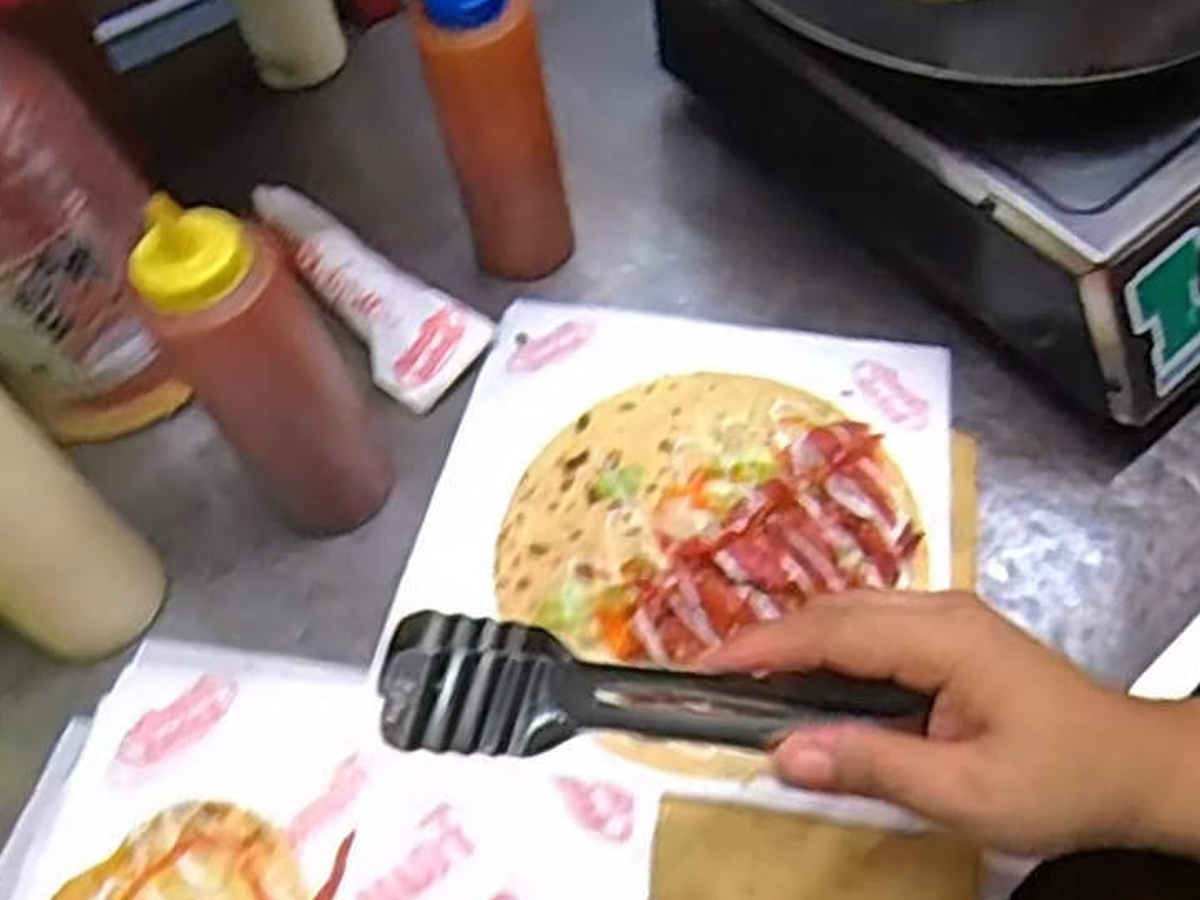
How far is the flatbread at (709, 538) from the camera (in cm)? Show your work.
Opposite edges: (494, 594), (883, 442)
Actual size ≈ 20.1 cm
Apparent size = √((883 − 494)² + (594 − 442)²) = 418 px
Focal length ≈ 1120 px
Depth = focal length × actual size ÷ apparent size = 1120 × 20.1 ÷ 418 = 53.9 cm
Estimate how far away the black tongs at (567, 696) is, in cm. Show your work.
Opposite edges: (377, 678), (925, 727)
Actual size ≈ 17.6 cm
Apparent size = √((925 − 377)² + (727 − 678)²) = 550 px
Depth = focal length × actual size ÷ apparent size = 1120 × 17.6 ÷ 550 = 35.8 cm
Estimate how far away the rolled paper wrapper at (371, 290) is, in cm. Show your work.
Opposite edges: (251, 199), (484, 355)
Actual size ≈ 15.9 cm
Apparent size = √((484 − 251)² + (355 − 199)²) = 280 px
Depth = focal length × actual size ÷ apparent size = 1120 × 15.9 ÷ 280 = 63.6 cm
